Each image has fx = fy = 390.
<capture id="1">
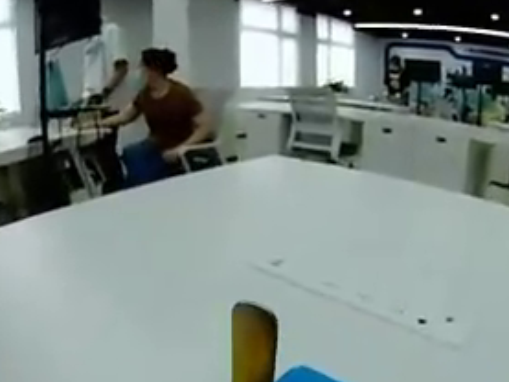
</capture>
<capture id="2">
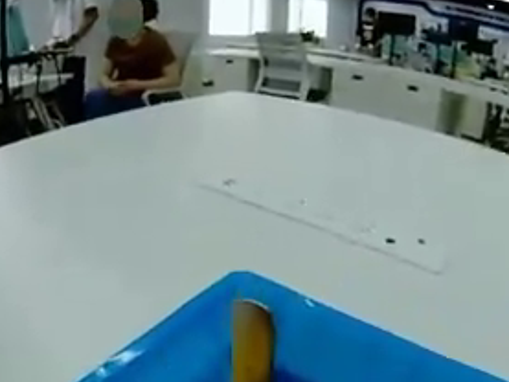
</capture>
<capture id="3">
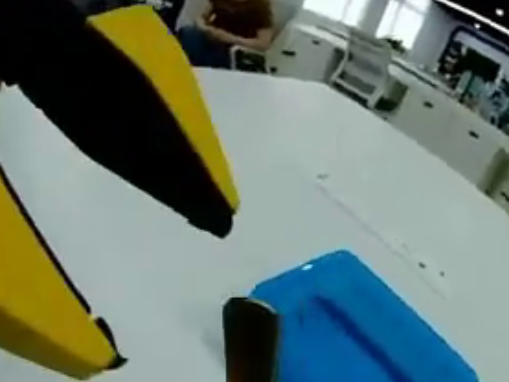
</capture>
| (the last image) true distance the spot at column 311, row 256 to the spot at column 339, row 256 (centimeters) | 7 |
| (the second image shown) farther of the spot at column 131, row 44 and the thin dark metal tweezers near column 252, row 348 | spot at column 131, row 44 |
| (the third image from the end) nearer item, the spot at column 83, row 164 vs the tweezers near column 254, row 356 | tweezers near column 254, row 356 |
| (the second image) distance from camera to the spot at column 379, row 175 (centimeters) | 50 |
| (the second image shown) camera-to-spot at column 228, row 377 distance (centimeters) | 19 |
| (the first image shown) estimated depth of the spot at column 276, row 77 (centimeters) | 506 |
